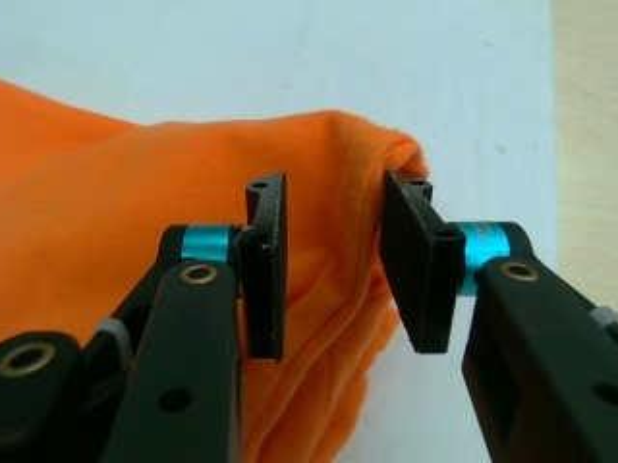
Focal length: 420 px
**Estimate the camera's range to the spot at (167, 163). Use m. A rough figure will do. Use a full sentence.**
From the viewpoint of this photo, the spot at (167, 163) is 0.14 m away.

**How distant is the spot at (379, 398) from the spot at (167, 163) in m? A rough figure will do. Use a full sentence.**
Taking depth into account, the spot at (167, 163) and the spot at (379, 398) are 0.11 m apart.

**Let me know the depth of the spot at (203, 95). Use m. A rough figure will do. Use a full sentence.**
The camera depth at the spot at (203, 95) is 0.19 m.

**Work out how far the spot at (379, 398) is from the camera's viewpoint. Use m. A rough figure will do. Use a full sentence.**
From the lens, the spot at (379, 398) is about 0.14 m away.

